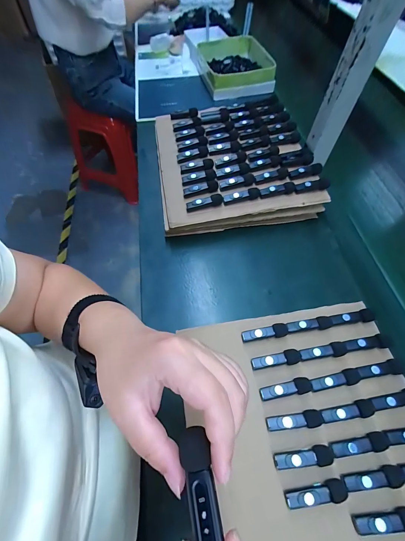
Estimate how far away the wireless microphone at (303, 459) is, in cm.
28.7
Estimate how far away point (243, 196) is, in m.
0.440
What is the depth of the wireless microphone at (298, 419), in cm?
30.6
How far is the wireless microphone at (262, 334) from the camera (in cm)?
36.4
